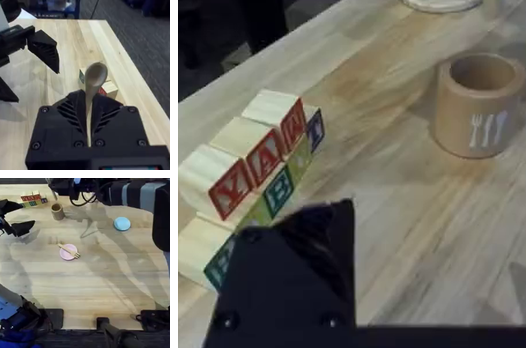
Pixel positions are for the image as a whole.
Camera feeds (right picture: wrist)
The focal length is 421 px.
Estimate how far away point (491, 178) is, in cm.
30.4
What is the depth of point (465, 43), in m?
0.42
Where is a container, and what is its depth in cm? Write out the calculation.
Position in the image: (477, 104)
Endpoints: (472, 158), (485, 53)
Span in pixels = sqrt((485 - 472)^2 + (158 - 53)^2) = 106 px
Physical span ≈ 7.7 cm
Depth = focal length * physical span / span in pixels = 421 * 7.7 / 106 = 30.6 cm
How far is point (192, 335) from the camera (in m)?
0.24
